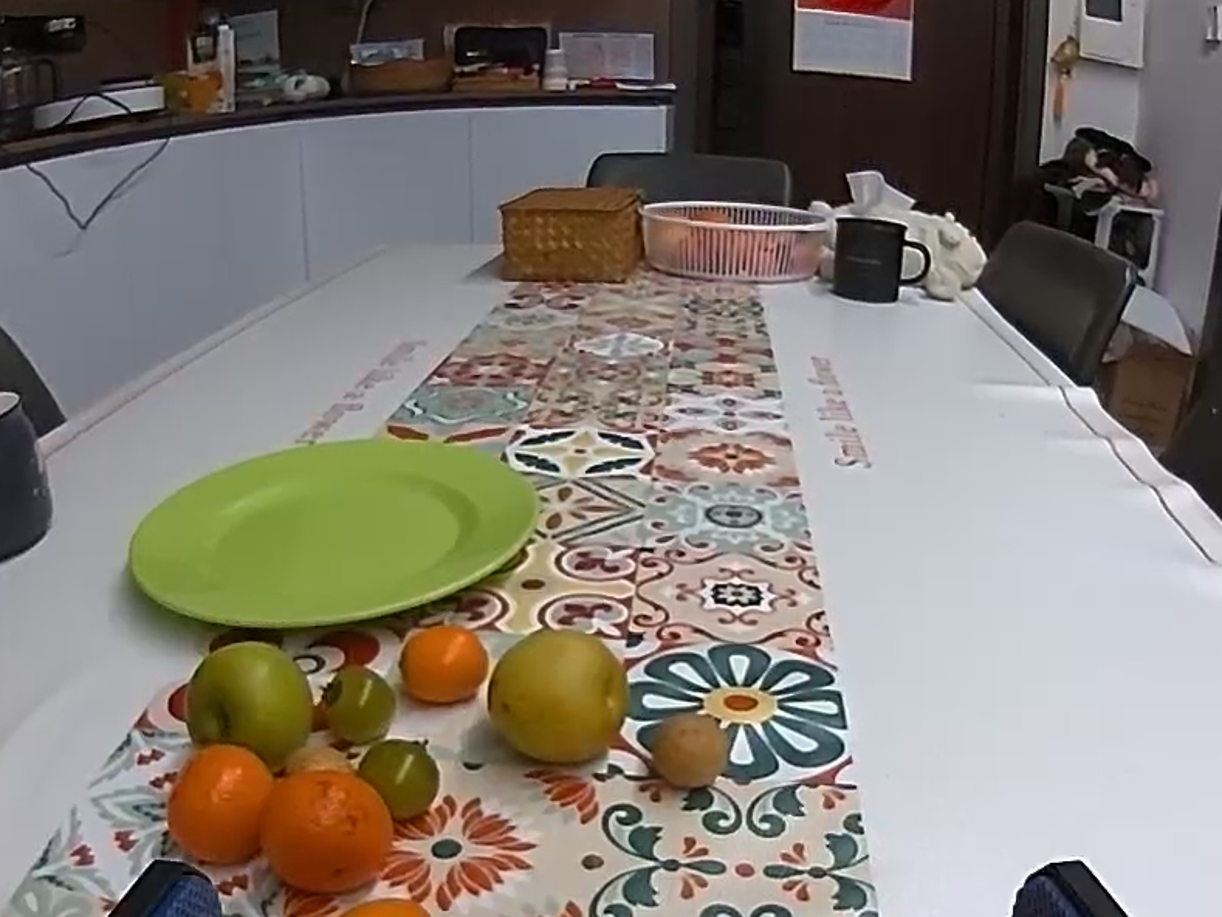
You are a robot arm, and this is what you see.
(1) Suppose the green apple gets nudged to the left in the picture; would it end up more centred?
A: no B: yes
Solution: A
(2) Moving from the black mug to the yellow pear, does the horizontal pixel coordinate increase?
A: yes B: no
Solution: B
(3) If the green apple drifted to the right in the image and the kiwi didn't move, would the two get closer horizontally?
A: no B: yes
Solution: B
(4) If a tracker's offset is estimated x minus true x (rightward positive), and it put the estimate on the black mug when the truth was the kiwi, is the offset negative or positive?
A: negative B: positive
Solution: B
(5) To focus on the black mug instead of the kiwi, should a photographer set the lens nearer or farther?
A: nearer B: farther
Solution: B
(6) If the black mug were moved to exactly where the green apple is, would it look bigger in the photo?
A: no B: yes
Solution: B
